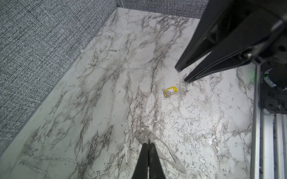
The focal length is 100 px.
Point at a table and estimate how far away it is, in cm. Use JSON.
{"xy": [93, 92], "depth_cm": 38.9}
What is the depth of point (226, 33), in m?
0.124
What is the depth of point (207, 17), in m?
0.102
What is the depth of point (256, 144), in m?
0.266
